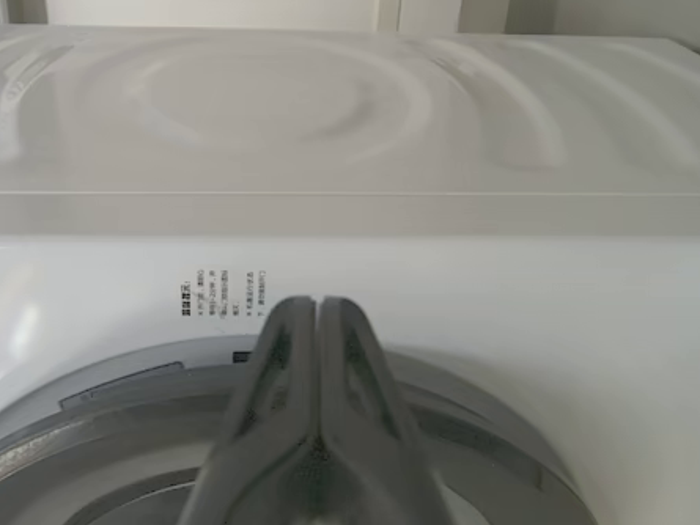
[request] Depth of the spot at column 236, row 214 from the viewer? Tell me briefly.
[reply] In this image, the depth of the spot at column 236, row 214 is roughly 15.8 in.
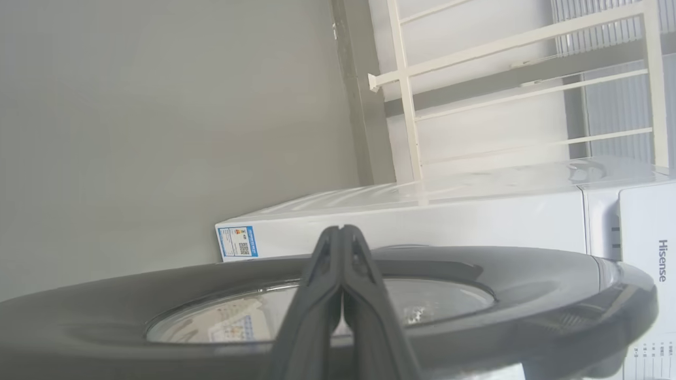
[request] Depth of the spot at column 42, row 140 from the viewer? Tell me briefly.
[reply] In this image, the depth of the spot at column 42, row 140 is roughly 18.5 in.
